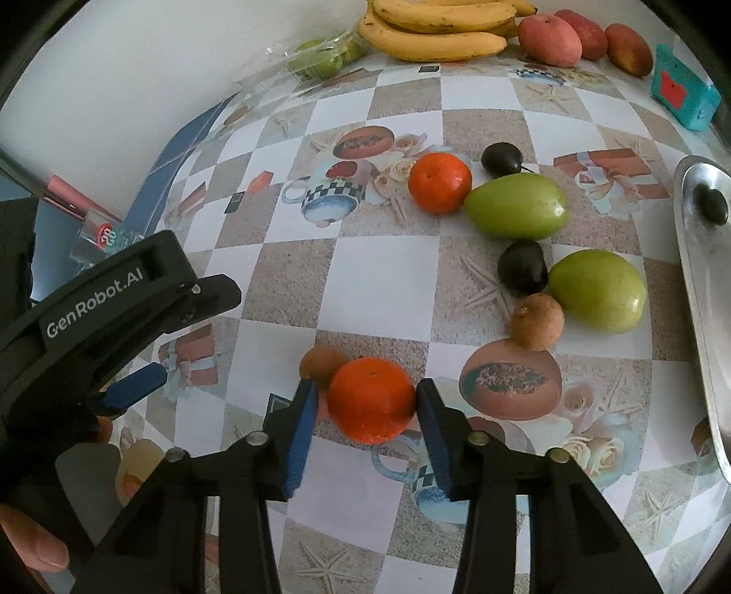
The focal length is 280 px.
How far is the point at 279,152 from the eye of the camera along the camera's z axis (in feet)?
0.770

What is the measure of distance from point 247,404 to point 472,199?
18.3cm

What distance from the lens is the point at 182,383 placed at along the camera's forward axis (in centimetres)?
20.1

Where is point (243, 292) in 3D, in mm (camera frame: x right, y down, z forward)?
(-91, -17, 197)

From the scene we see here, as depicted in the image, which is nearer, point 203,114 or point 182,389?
point 182,389

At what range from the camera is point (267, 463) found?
6.9 cm

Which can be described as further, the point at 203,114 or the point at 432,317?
the point at 203,114

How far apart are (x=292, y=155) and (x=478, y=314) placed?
215mm

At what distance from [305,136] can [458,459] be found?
0.909 feet

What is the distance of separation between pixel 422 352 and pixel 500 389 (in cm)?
4.4

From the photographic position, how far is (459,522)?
10.6 centimetres

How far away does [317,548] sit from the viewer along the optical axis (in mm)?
125

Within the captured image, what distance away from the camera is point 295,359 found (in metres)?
0.165

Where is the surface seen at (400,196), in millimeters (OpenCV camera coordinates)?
(24, -77, 171)

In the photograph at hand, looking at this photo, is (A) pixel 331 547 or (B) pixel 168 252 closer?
(B) pixel 168 252

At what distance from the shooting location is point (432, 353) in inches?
5.42

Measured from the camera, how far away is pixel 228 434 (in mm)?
170
